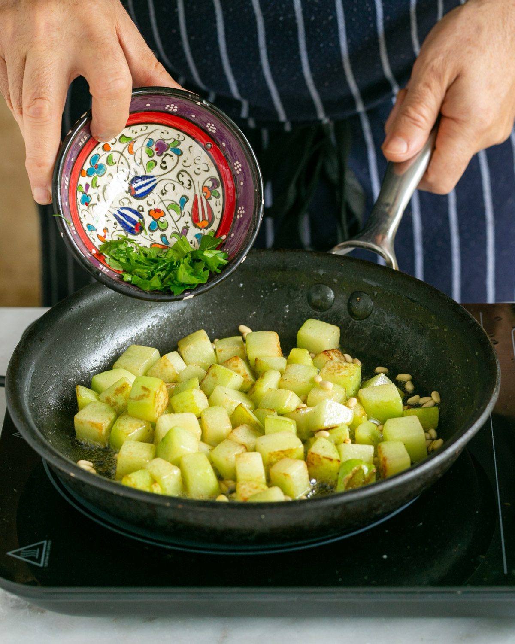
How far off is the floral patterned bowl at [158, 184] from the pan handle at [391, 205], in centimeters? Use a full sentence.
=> Taking depth into account, the pan handle at [391, 205] and the floral patterned bowl at [158, 184] are 14.4cm apart.
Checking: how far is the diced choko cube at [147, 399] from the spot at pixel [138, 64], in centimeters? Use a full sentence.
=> Taking depth into account, the diced choko cube at [147, 399] and the spot at pixel [138, 64] are 18.2cm apart.
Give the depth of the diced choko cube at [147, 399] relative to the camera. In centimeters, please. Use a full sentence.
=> The diced choko cube at [147, 399] lies at roughly 54.5cm from the camera.
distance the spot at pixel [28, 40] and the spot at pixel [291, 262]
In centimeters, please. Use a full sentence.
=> The straight-line distance between the spot at pixel [28, 40] and the spot at pixel [291, 262] is 20.4cm.
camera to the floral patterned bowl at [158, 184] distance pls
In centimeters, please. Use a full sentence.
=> Relative to the camera, the floral patterned bowl at [158, 184] sits at a depth of 59.7cm.
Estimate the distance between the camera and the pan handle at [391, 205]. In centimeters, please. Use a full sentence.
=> From the viewpoint of this photo, the pan handle at [391, 205] is 63.7cm away.
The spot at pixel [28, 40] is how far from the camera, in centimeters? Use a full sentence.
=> In this image, the depth of the spot at pixel [28, 40] is roughly 53.5cm.
